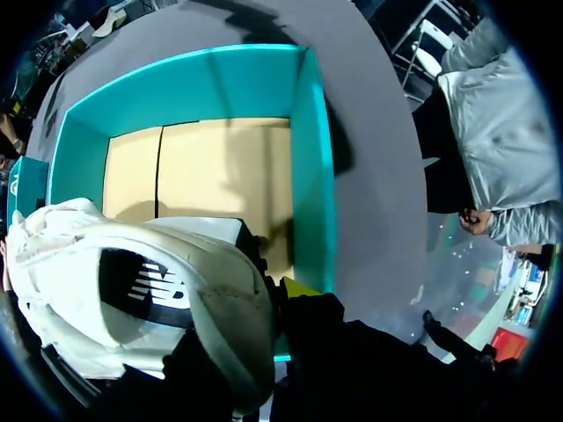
- Where in the image do you see a shoebox, and how far from the camera (in inches)? Answer 'can't see it' if you can't see it.
- (312, 176), 6.5 in
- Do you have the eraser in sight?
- nope
